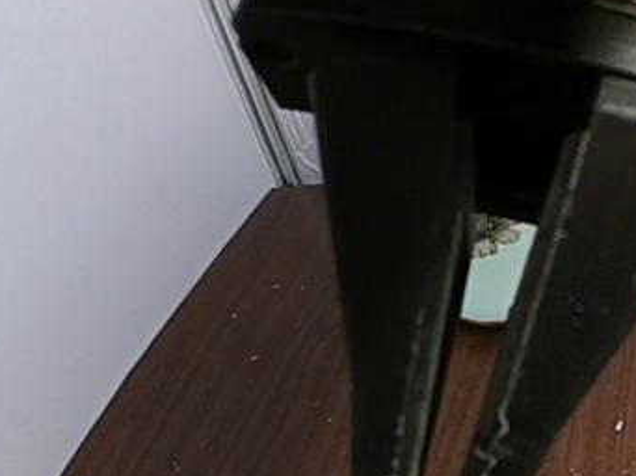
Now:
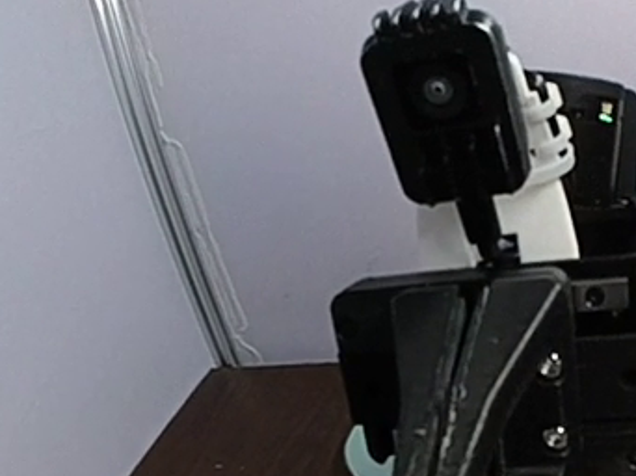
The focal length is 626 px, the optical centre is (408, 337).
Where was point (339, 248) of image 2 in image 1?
hidden
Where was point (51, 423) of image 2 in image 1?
[97, 247]
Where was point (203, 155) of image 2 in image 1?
out of view
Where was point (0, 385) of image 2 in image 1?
[41, 210]
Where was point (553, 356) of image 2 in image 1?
moved
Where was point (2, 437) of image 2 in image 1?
[44, 265]
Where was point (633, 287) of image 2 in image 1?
moved
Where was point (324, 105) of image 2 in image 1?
out of view
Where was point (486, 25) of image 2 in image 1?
moved
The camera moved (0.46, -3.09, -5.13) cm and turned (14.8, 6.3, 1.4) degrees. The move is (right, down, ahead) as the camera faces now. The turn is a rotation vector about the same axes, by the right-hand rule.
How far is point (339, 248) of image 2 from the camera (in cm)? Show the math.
Same point in image 1: hidden, so can't triangulate
Depth by eye ≈ 84.9 cm
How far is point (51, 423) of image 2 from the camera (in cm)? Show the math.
Same point in image 1: (97, 247)
Lens distortion: too large to triangulate
Depth by eye ≈ 63.0 cm
